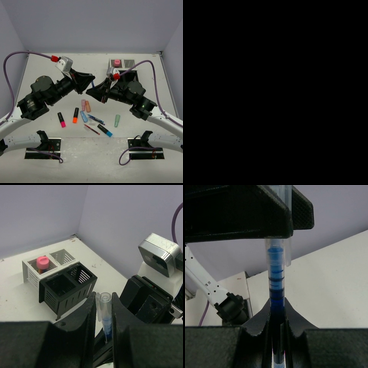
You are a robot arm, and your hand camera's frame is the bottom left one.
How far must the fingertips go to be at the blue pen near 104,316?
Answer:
My estimate: 1.4 centimeters.
